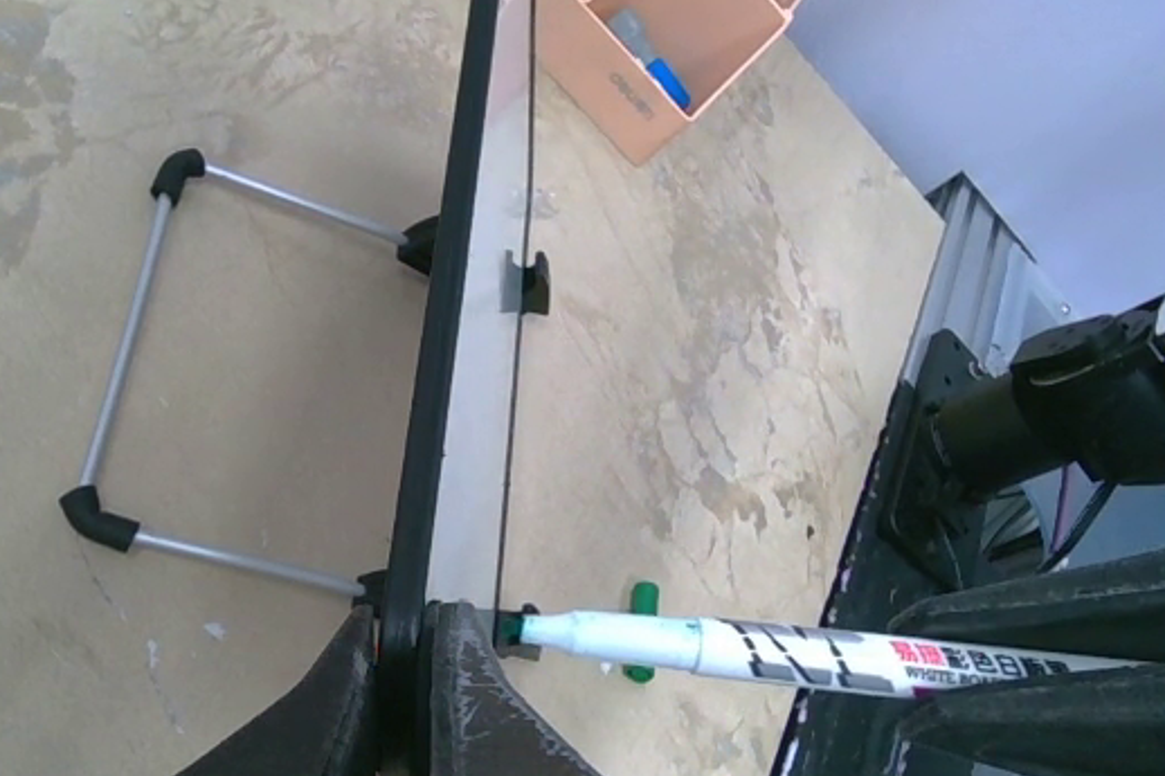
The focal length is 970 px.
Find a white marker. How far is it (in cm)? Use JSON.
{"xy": [889, 666], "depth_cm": 15.8}
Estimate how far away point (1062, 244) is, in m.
0.77
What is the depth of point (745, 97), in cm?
63.8
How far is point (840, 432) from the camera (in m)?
0.56
